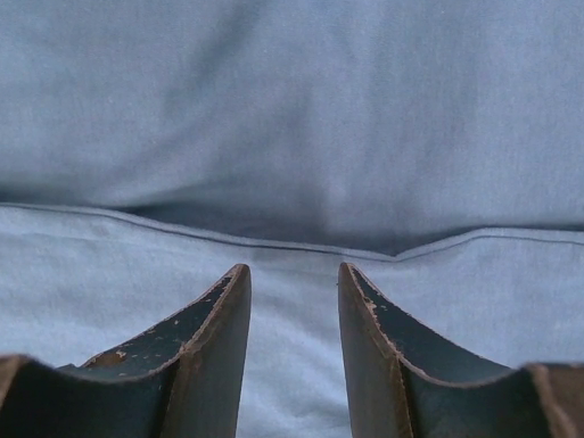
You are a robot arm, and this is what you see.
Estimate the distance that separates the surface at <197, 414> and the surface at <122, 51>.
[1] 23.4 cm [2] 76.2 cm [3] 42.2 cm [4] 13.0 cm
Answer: 4
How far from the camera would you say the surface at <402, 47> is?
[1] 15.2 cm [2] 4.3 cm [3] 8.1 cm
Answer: 1
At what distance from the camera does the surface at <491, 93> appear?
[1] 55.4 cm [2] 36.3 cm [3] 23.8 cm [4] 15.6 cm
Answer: 4
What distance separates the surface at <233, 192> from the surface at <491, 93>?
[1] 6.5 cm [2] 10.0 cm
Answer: 2
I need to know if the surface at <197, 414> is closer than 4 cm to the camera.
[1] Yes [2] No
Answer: 2
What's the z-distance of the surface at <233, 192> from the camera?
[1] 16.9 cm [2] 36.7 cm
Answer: 1
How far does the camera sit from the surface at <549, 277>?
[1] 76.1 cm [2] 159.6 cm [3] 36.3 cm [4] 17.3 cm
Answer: 4
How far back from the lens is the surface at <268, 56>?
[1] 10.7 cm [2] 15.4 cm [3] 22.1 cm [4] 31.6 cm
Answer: 2
